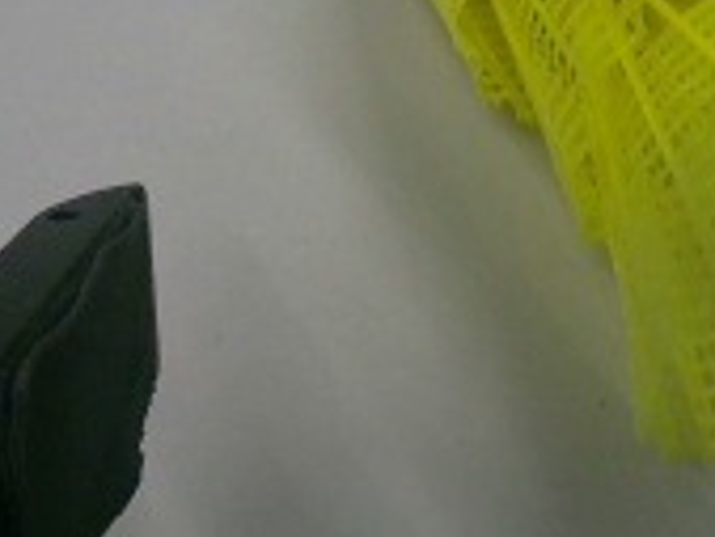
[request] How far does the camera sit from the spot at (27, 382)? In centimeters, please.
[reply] 6.7
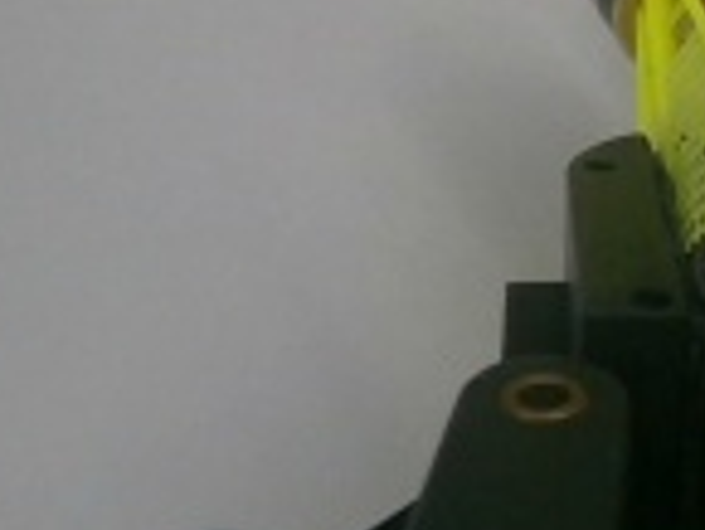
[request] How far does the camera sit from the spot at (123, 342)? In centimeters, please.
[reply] 15.2
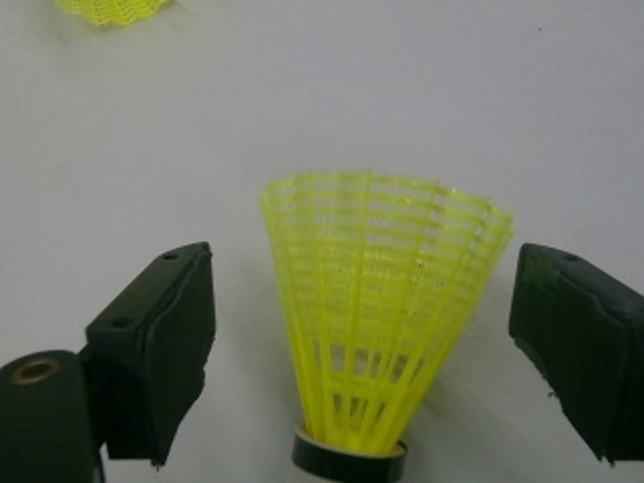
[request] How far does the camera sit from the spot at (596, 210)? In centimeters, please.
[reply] 15.5
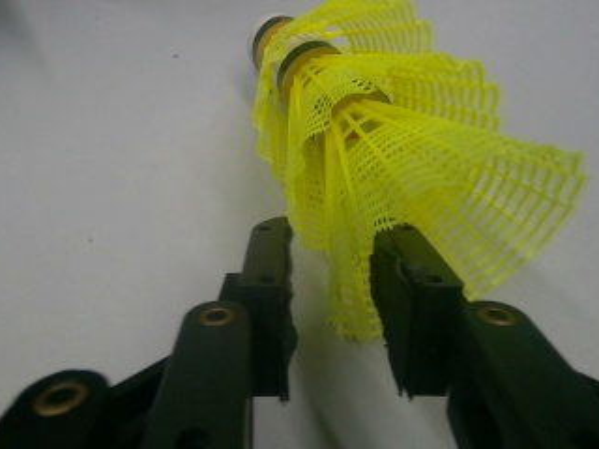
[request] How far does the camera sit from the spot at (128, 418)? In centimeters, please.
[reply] 6.2
